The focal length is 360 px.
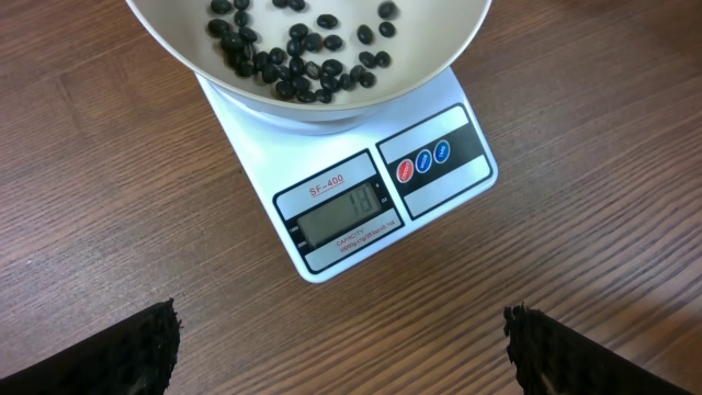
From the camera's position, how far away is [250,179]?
0.21 meters

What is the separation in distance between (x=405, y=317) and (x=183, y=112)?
0.20 m

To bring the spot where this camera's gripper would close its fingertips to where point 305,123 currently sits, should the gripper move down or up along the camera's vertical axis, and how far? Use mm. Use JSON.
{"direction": "up", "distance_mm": 77}

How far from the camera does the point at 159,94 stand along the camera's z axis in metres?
0.23

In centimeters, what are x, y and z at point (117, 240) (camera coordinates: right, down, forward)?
(-14.6, 2.6, 22.0)

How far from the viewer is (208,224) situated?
0.752 ft

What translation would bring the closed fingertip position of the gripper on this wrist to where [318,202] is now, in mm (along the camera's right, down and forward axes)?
(-20, -31, 125)

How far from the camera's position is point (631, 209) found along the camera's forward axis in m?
0.28

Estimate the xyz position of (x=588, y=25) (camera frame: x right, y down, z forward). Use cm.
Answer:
(19.3, -14.1, 28.7)

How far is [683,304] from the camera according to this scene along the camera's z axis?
27.7 centimetres

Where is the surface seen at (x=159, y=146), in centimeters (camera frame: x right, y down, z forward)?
(-12.4, -3.3, 22.9)

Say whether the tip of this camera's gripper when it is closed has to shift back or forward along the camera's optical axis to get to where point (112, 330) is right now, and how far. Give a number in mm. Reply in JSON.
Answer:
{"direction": "back", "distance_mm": 22}

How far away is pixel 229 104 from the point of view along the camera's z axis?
213 millimetres

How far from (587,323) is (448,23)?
238 millimetres

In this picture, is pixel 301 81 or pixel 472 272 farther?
pixel 472 272

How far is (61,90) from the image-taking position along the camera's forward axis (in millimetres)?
223

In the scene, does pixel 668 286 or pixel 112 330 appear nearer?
pixel 112 330

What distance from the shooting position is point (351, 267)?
241mm

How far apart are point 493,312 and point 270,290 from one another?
15.7 centimetres

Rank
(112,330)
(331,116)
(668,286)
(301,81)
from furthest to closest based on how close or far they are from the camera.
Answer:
(668,286), (301,81), (331,116), (112,330)

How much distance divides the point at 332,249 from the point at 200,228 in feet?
0.28

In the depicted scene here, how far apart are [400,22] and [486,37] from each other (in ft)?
0.31

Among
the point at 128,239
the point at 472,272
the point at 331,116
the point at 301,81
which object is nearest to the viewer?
the point at 331,116

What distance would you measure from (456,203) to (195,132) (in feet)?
0.59

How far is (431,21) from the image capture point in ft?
0.65

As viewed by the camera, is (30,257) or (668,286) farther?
(668,286)

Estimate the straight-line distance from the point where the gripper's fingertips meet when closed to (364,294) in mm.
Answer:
150
